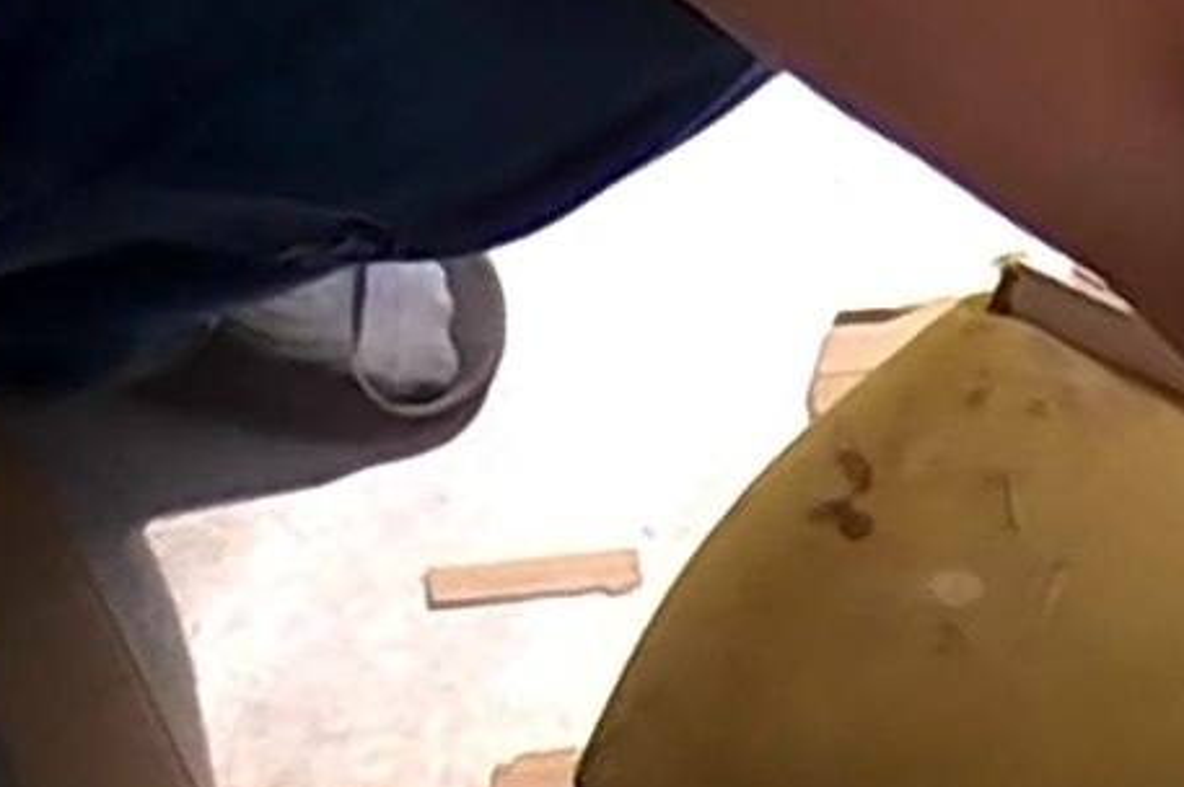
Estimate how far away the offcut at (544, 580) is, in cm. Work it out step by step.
Edges: (423, 588), (640, 570)
True span ~ 8.7 cm
Span in pixels = sqrt((640 - 423)**2 + (588 - 570)**2) = 218 px
Focal length ~ 1960 px
Distance from the camera = focal length * true span / span in pixels = 1960 * 8.7 / 218 = 78.2 cm
